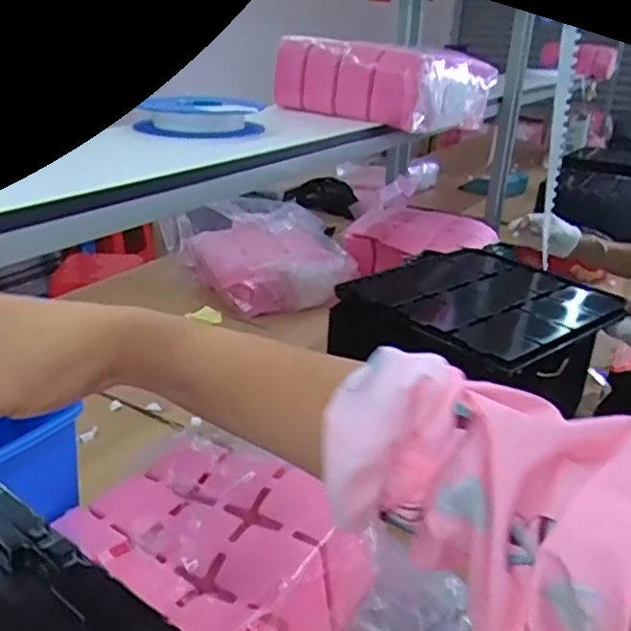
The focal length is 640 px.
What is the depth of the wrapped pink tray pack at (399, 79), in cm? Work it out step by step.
Opposite edges: (274, 75), (489, 95)
Real size ≈ 42.5 cm
Size in the image = √((489 - 274)² + (95 - 75)²) = 216 px
Depth = focal length · real size / size in the image = 640 · 42.5 / 216 = 125.9 cm
